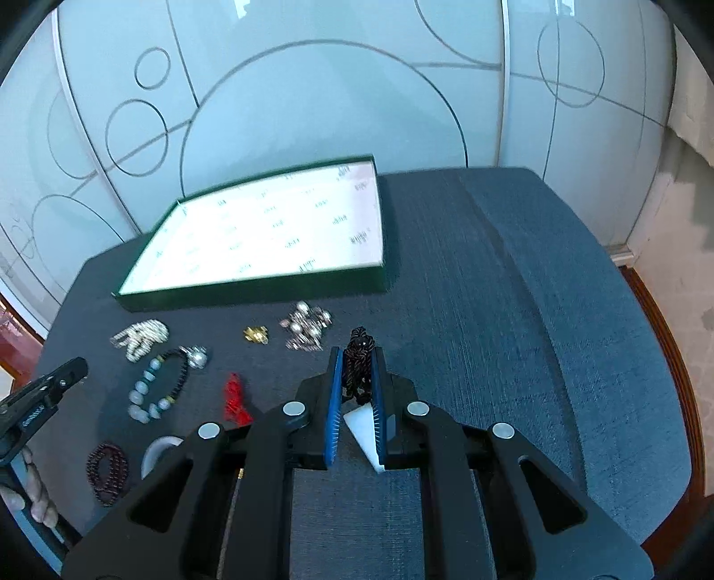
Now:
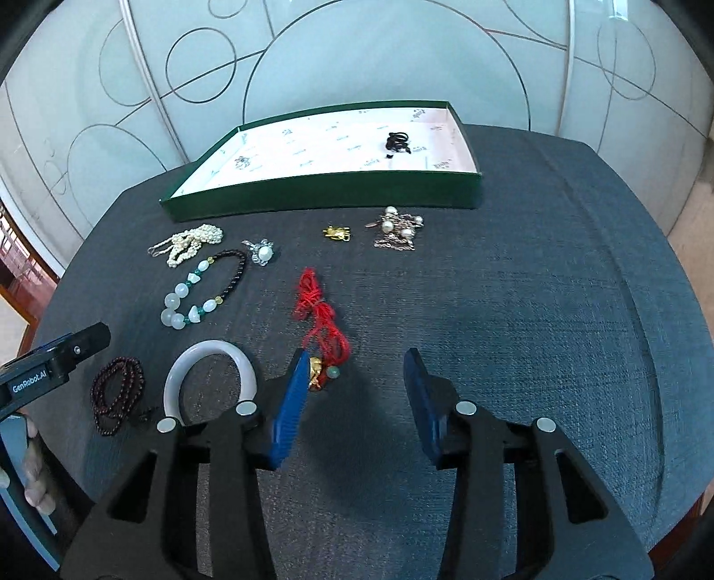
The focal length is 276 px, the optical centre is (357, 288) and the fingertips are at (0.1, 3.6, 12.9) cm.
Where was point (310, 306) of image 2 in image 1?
[233, 413]
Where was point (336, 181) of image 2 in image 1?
[254, 284]
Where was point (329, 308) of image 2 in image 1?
[247, 415]
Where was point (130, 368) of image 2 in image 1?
[114, 454]
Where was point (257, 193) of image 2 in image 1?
[192, 293]
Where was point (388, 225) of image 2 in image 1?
[296, 328]
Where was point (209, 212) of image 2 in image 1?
[155, 307]
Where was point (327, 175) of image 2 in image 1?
[246, 281]
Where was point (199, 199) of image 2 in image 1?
[145, 297]
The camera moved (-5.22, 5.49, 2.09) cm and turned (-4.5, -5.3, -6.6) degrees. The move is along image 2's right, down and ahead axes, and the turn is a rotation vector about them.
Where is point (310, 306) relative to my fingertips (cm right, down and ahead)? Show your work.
Same point in image 1: (233, 413)
Lens distortion: too large to triangulate
Depth by eye ≈ 16.1 cm
Right of the camera = (x - centre x) * depth / focal length = (310 - 357) * 16.1 / 276 = -2.7 cm
Down from the camera = (y - centre y) * depth / focal length = (306 - 288) * 16.1 / 276 = 1.1 cm
Offset = (right, down, depth) - fingertips = (-2.7, 1.1, 16.1) - (0.1, 3.6, 12.9) = (-2.8, -2.5, 3.2) cm
Is that point where the fingertips would close? no
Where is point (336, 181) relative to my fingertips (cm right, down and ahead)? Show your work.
Same point in image 1: (254, 284)
Lens distortion: too large to triangulate
Depth by eye ≈ 20.7 cm
Right of the camera ≈ -1.7 cm
Down from the camera ≈ -8.5 cm
Offset = (right, down, depth) - fingertips = (-1.7, -8.5, 20.7) - (0.1, 3.6, 12.9) = (-1.8, -12.1, 7.8) cm
Is that point where the fingertips would close? no
